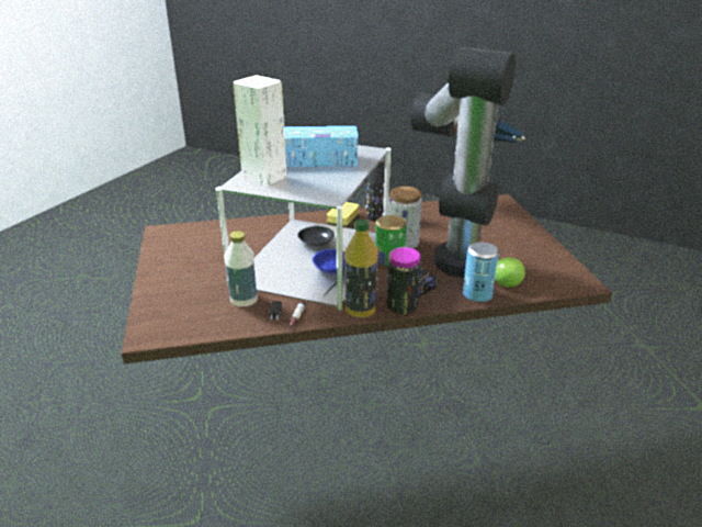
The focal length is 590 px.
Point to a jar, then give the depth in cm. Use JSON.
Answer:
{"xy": [408, 211], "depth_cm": 146.3}

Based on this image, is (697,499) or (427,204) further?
(697,499)

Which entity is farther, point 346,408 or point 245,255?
point 346,408

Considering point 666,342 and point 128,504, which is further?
point 666,342

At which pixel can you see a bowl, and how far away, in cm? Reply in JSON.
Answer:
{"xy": [328, 260], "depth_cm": 145.7}

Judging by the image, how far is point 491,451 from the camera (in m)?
2.072

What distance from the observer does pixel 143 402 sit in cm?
226.9

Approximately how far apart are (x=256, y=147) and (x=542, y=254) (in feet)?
2.538

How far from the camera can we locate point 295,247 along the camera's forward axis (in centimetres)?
152.4

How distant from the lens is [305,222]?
5.402 feet

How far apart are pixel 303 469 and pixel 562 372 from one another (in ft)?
3.732

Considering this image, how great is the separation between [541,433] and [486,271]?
1123 mm

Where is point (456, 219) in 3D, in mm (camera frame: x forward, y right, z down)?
(1375, 246, -103)

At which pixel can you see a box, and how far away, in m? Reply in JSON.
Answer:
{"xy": [260, 130], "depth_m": 1.203}

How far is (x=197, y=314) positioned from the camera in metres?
1.283

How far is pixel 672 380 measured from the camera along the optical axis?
7.839ft

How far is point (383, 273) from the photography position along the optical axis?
56.26 inches

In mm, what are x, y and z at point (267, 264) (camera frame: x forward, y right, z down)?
(1454, -206, 1)

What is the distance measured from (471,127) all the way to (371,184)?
42.2cm

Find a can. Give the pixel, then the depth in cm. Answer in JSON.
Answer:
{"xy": [389, 236], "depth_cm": 140.7}

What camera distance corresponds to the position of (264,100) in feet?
3.871
